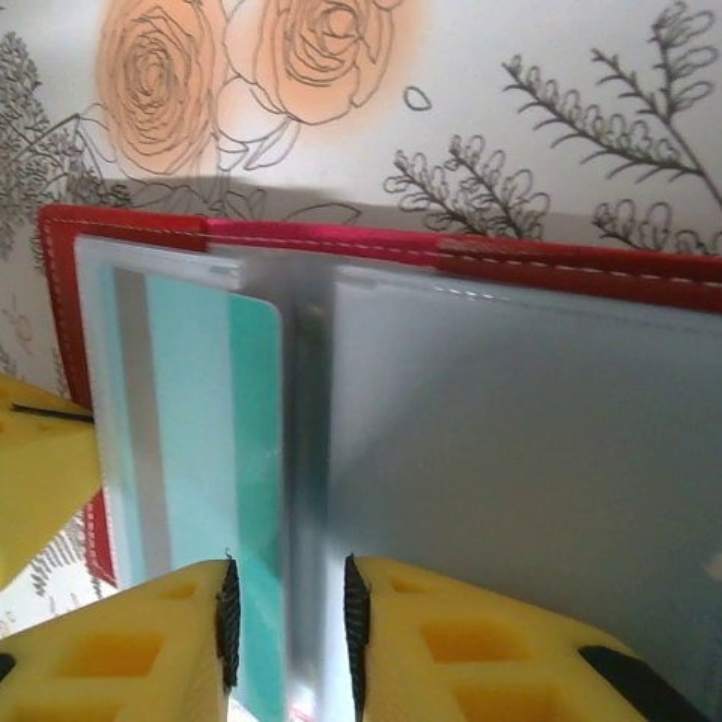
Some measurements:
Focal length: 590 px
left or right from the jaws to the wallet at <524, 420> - Right
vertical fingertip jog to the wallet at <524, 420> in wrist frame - 0.03 m up
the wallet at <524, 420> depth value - 0.07 m
